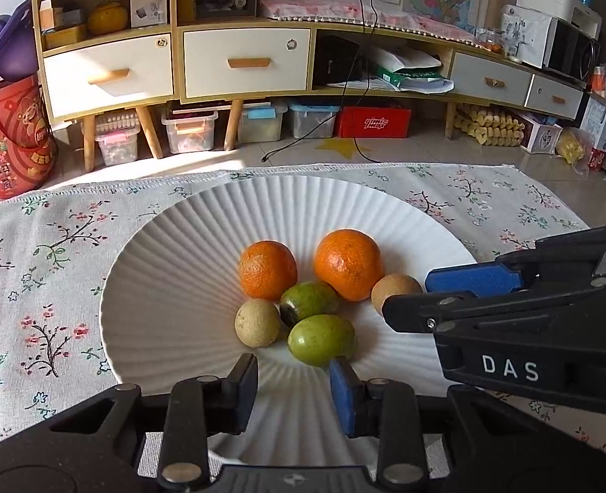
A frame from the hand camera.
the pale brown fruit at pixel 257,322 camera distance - 18.9 centimetres.
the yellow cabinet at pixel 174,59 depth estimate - 90.0 centimetres.
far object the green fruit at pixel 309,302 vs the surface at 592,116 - The surface at 592,116.
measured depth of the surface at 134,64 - 86.4 centimetres.
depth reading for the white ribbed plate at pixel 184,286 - 21.0 centimetres.
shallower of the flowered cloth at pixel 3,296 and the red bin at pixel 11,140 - The flowered cloth.
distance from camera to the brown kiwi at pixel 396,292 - 18.5 centimetres.
